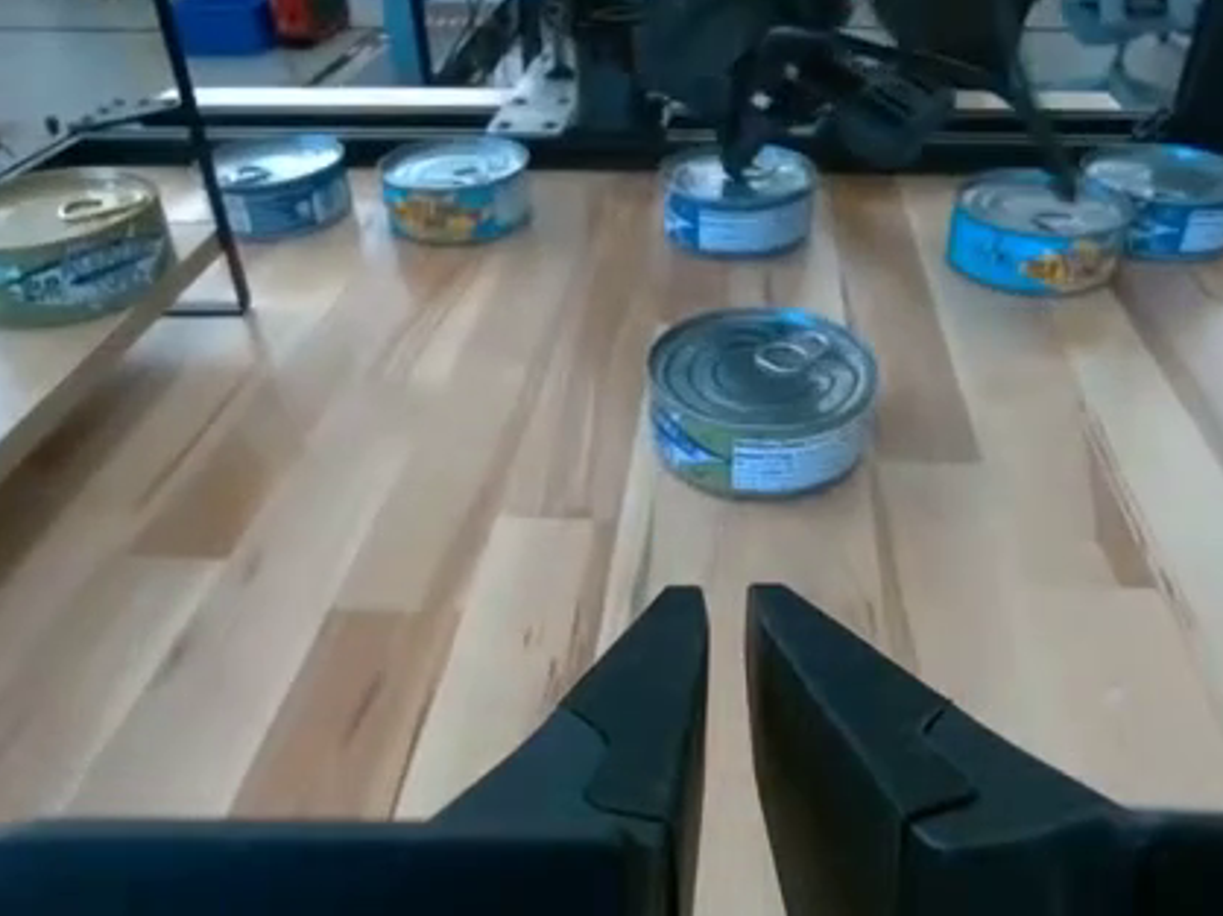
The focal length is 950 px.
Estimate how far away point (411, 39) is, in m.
1.578
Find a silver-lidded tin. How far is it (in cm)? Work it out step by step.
Position in the image: (454, 182)
Edges: (384, 190), (528, 190)
Apparent span = 528 - 384 = 144 px
Real span ~ 7.8 cm
Distance from the camera = focal length * real span / apparent span = 950 * 7.8 / 144 = 51.5 cm
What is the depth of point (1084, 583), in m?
0.304
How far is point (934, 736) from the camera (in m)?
0.069
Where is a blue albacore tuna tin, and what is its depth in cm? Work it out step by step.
Position in the image: (279, 177)
Edges: (223, 195), (348, 178)
Apparent span = sqrt((348 - 223)**2 + (195 - 178)**2) = 126 px
Real span ~ 6.9 cm
Distance from the camera = focal length * real span / apparent span = 950 * 6.9 / 126 = 52.0 cm
